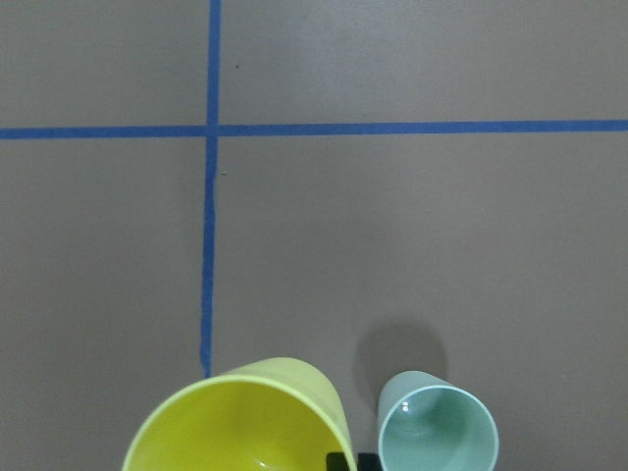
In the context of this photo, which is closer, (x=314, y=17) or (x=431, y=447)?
(x=431, y=447)

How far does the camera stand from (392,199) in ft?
1.28

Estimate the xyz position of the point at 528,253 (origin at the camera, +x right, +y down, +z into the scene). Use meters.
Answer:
(0.183, 0.017, 0.386)

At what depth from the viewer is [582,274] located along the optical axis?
38.5cm

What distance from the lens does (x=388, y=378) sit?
14.93 inches

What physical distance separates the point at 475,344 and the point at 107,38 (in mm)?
415

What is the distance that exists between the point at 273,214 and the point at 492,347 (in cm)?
21.7

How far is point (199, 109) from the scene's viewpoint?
1.291 feet

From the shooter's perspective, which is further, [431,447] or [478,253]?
[478,253]

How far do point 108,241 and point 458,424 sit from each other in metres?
0.32

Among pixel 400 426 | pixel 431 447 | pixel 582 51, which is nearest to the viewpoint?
pixel 431 447

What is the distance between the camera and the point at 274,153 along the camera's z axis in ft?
1.28

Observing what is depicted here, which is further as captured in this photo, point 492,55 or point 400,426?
point 492,55

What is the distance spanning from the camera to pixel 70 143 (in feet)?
1.29

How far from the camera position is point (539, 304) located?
383 mm

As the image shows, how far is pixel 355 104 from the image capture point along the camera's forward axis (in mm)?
394

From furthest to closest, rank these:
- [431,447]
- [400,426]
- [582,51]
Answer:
[582,51] → [400,426] → [431,447]

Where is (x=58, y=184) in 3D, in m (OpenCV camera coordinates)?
(-0.221, -0.042, 0.390)

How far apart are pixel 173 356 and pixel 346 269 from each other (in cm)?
16.4

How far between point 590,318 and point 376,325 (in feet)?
0.59

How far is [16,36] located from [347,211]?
33.2cm

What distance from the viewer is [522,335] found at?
1.252 feet

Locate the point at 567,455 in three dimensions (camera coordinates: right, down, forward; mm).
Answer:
(211, 185, 375)
